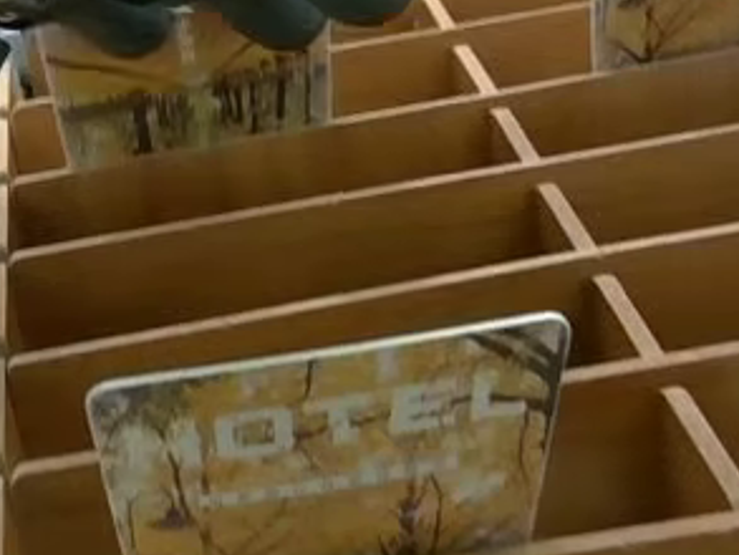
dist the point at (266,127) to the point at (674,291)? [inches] 3.1
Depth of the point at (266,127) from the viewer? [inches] 8.4
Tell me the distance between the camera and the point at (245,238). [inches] 7.8
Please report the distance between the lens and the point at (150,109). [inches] 8.1
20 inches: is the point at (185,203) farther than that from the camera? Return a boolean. False
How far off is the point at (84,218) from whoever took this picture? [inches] 8.2
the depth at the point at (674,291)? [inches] 7.7
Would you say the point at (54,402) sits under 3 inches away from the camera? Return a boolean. False
